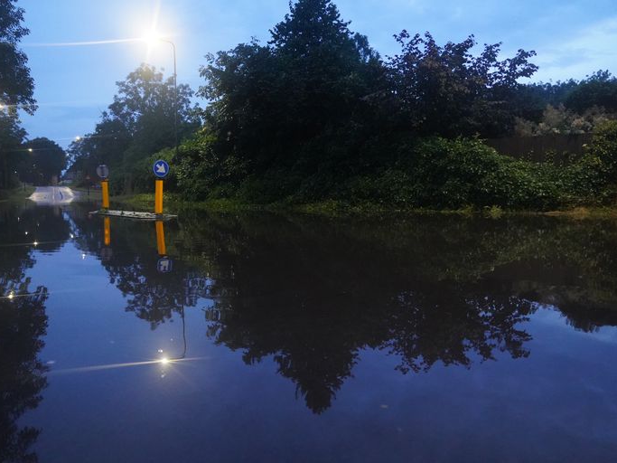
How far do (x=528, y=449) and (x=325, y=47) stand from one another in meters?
26.8

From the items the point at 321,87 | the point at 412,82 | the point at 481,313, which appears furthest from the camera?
the point at 321,87

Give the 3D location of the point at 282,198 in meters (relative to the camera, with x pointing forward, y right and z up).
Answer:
(26.53, -1.36, 1.71)

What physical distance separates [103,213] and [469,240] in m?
17.0

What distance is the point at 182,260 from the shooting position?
8955mm

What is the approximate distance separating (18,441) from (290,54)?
93.8ft

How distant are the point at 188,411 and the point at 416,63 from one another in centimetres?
2020

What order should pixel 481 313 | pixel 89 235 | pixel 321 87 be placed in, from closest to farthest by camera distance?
pixel 481 313 → pixel 89 235 → pixel 321 87

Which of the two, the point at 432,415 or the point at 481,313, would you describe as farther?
the point at 481,313

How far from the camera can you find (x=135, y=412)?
3128mm

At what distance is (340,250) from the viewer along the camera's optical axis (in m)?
9.84

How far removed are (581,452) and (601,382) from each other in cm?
109

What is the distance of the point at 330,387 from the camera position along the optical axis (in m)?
3.51

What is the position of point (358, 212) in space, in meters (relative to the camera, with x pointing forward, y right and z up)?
(20.27, 1.97, 0.77)

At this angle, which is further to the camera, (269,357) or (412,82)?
(412,82)

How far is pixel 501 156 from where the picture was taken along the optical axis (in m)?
19.2

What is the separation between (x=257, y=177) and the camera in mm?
29820

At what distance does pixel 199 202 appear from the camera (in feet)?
105

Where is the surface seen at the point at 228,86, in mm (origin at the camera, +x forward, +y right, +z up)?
(27581, -4344, 7831)

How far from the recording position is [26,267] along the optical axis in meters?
8.71

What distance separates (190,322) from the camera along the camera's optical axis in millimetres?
5161

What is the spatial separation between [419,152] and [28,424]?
63.8 ft

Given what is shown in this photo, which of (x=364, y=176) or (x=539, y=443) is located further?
(x=364, y=176)
